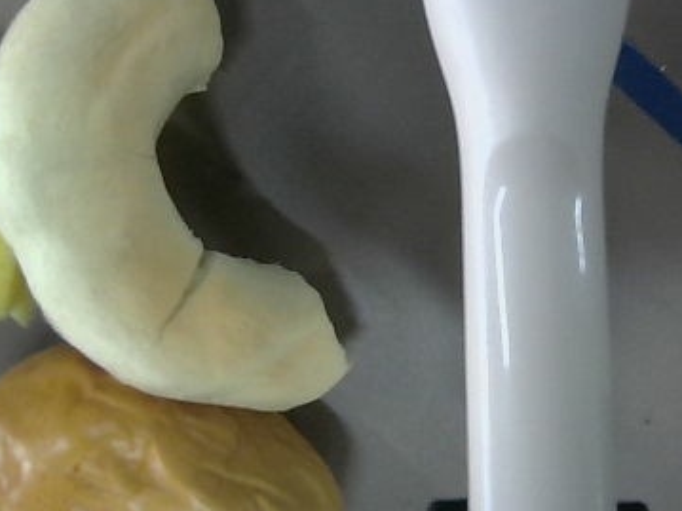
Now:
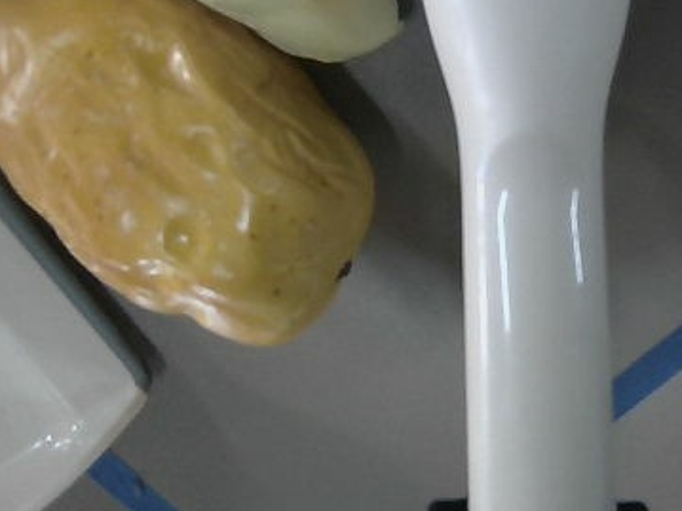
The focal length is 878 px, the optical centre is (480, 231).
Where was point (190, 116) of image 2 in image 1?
[170, 509]
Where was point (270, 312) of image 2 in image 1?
out of view
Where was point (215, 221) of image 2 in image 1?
out of view
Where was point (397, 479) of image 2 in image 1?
out of view
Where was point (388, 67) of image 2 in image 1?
[345, 385]
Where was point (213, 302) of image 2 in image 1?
out of view
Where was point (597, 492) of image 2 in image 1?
moved
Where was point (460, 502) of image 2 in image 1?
on the gripper
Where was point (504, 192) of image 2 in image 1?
moved
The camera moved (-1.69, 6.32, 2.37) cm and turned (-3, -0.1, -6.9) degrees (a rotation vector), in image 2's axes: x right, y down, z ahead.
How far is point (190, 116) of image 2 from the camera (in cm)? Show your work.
Match in image 1: (170, 509)
Lens distortion: small
With the camera's turn undone = (170, 509) rotated by (3, 0.1, 6.9) degrees = (148, 421)
Parallax in y = 421 - 116 = 305 px
Pixels from centre = 421 - 231 = 190 px
Depth = (focal length * move down - pixels from centre * move ahead) / parallax = (878 * 6.32 - 190 * 2.37) / 305 = (5548.96 - 450.3) / 305 = 5098.66 / 305 = 16.7 cm
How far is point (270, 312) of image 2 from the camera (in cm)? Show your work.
Match in image 1: out of view, so can't triangulate
Depth ≈ 18.1 cm
